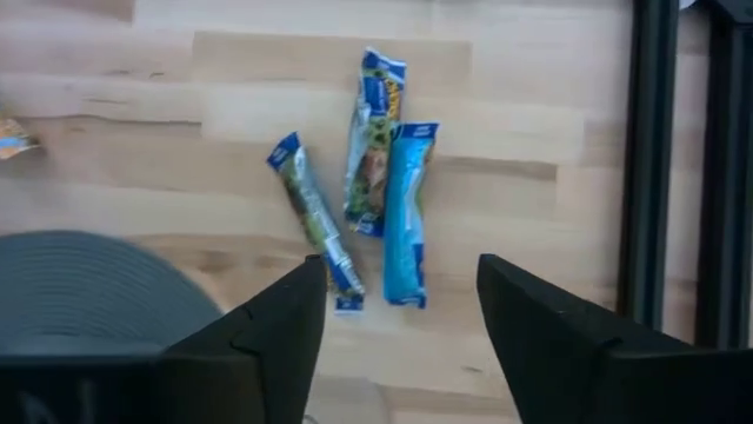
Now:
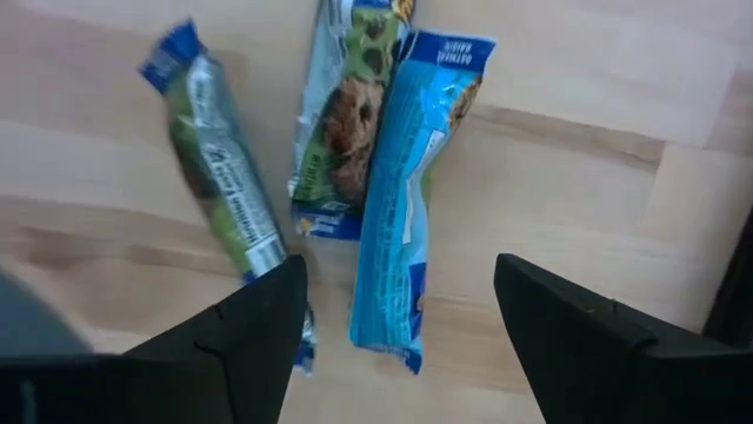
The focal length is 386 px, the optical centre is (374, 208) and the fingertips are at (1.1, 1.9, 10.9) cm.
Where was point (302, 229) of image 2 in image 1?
[352, 228]
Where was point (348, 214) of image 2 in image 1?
[376, 220]
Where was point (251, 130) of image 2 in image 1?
[321, 182]
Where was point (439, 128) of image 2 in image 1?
[418, 167]
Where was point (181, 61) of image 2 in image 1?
[290, 151]
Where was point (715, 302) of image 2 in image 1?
[618, 257]
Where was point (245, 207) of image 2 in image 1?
[322, 219]
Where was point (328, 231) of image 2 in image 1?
[366, 231]
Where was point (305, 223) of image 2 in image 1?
[353, 225]
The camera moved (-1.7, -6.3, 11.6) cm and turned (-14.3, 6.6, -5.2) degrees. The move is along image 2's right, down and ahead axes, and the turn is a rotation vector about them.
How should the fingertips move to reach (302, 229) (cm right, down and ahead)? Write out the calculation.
Match in image 1: (352, 228)
Lens distortion: small
With the camera's turn undone = (352, 228) rotated by (14.3, -6.6, 5.2) degrees = (309, 126)
Disparity in y = 126 - 229 = -103 px
Pixels from centre = 126 - 208 = -82 px
Depth = (focal length × move down - pixels from centre × move ahead) / disparity = (386 × (-6.3) - (-82) × 11.6) / (-103) = (-2431.8 - (-951.2)) / (-103) = -1480.6 / (-103) = 14.4 cm
Right of the camera = (x - centre x) × depth / focal length = (302 - 374) × 14.4 / 386 = -2.7 cm
Down from the camera = (y - centre y) × depth / focal length = (229 - 208) × 14.4 / 386 = 0.8 cm
From the fingertips = (right, down, depth) - fingertips = (-2.7, 0.8, 14.4) - (1.1, 1.9, 10.9) = (-3.8, -1.1, 3.5) cm
Would closing now pinch that exact spot? no
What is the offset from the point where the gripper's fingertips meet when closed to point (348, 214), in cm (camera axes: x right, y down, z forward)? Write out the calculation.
Match in image 1: (376, 220)
Lens distortion: small
With the camera's turn undone = (376, 220) rotated by (14.3, -6.6, 5.2) degrees = (334, 120)
Disparity in y = 120 - 214 = -94 px
Pixels from centre = 120 - 208 = -88 px
Depth = (focal length × move down - pixels from centre × move ahead) / disparity = (386 × (-6.3) - (-88) × 11.6) / (-94) = (-2431.8 - (-1020.8)) / (-94) = -1411 / (-94) = 15.0 cm
Right of the camera = (x - centre x) × depth / focal length = (348 - 374) × 15.0 / 386 = -1.0 cm
Down from the camera = (y - centre y) × depth / focal length = (214 - 208) × 15.0 / 386 = 0.2 cm
From the fingertips = (right, down, depth) - fingertips = (-1.0, 0.2, 15.0) - (1.1, 1.9, 10.9) = (-2.1, -1.7, 4.1) cm
Would closing now pinch that exact spot? no
